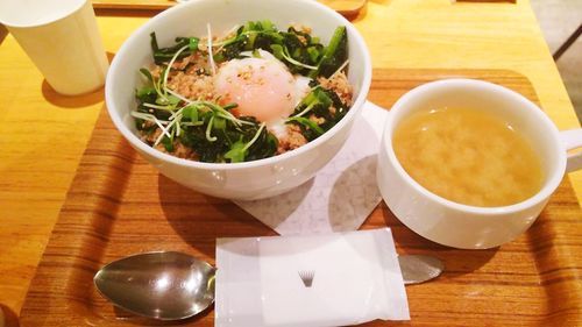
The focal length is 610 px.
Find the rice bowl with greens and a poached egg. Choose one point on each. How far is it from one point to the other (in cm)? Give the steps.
Rice bowl with greens: pixel (242, 92), depth ~ 36.2 cm
Poached egg: pixel (261, 87), depth ~ 36.2 cm
Offset across the image ~ 1.1 cm
Depth offset = 36.2 - 36.2 = 0.0 cm
Distance = sqrt(offset across the image**2 + depth offset**2) = sqrt(1.1**2 + 0.0**2) = 1.1 cm
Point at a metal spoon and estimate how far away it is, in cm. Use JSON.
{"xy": [194, 283], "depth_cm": 33.4}
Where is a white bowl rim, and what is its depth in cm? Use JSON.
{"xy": [469, 208], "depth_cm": 30.8}
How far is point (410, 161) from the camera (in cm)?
34.6
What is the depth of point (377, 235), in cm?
34.9
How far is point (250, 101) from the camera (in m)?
0.362
